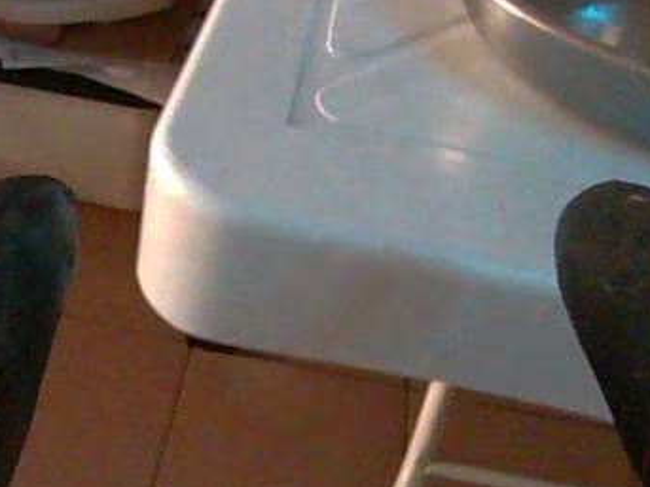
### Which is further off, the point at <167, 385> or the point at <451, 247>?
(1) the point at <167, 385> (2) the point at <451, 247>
(1) the point at <167, 385>

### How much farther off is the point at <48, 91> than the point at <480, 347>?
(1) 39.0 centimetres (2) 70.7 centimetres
(2) 70.7 centimetres

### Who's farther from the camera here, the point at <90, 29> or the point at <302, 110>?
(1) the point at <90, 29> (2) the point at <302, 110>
(1) the point at <90, 29>

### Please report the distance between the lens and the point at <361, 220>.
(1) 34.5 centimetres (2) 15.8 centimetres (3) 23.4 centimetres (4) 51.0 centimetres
(2) 15.8 centimetres

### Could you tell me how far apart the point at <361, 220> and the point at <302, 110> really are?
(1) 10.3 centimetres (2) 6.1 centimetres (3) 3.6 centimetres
(3) 3.6 centimetres

